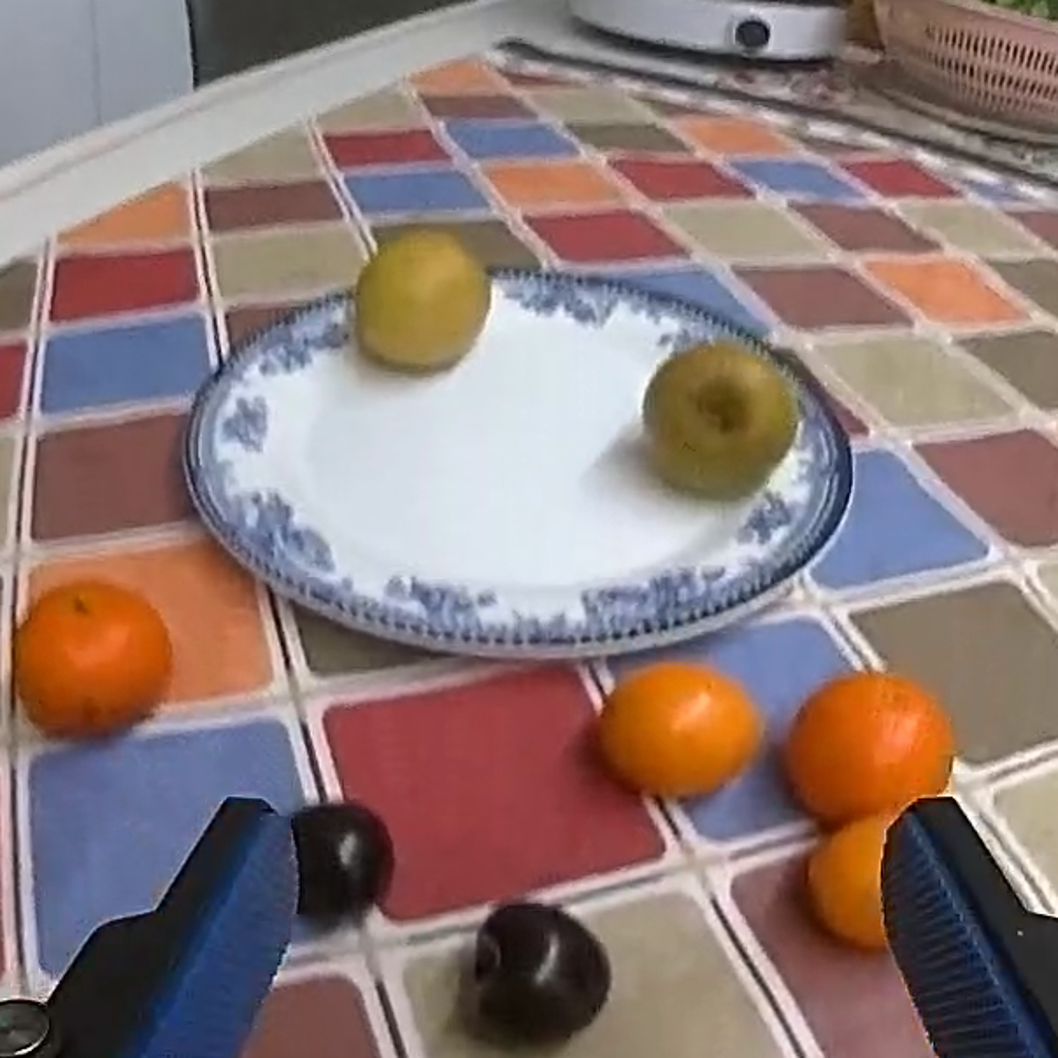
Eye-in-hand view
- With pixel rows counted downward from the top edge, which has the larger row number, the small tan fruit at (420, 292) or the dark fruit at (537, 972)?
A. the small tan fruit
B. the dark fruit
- B.
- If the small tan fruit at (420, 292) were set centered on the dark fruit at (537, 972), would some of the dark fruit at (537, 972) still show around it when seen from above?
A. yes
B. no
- B.
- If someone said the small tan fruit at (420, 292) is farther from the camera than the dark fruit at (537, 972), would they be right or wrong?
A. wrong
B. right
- B.
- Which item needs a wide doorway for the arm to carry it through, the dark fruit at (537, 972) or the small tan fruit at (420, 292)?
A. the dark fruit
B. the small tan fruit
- B.
